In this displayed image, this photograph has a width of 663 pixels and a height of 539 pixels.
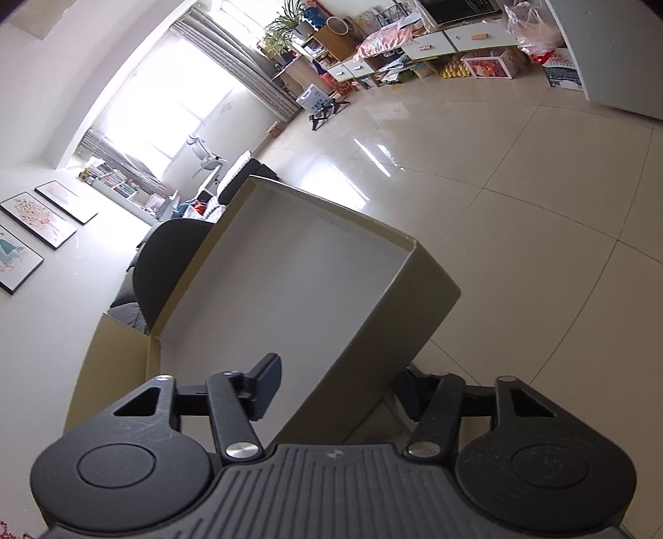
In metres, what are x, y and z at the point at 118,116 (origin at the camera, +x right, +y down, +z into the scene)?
(-3.050, -2.434, 3.103)

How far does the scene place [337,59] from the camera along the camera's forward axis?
2434mm

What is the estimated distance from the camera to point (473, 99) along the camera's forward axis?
1406mm

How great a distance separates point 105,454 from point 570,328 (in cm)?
93.1

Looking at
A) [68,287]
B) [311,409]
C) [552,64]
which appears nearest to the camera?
[311,409]

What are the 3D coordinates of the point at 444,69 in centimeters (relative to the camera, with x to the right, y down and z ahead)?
(75.3, -149.7, 164.6)

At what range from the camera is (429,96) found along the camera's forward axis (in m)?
1.742

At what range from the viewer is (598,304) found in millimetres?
621

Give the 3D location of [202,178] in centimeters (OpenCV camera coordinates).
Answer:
(-189.5, -159.4, 401.9)

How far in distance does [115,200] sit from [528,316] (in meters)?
4.052

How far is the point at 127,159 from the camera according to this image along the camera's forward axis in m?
3.446

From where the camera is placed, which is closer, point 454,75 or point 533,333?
point 533,333

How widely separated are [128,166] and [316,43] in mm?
3041

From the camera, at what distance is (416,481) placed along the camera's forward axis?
51 mm

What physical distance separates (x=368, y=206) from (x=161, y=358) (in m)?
1.467

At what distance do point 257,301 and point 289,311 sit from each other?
43 millimetres

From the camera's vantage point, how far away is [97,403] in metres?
0.211

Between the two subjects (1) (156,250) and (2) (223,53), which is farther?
(2) (223,53)

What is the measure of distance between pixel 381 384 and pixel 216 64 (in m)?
4.859

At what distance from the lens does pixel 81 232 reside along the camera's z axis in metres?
1.992

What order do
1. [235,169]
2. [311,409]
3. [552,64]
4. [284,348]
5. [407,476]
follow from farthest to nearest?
1. [235,169]
2. [552,64]
3. [284,348]
4. [311,409]
5. [407,476]

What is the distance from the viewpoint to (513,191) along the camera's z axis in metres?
1.003

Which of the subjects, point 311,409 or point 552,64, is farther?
point 552,64
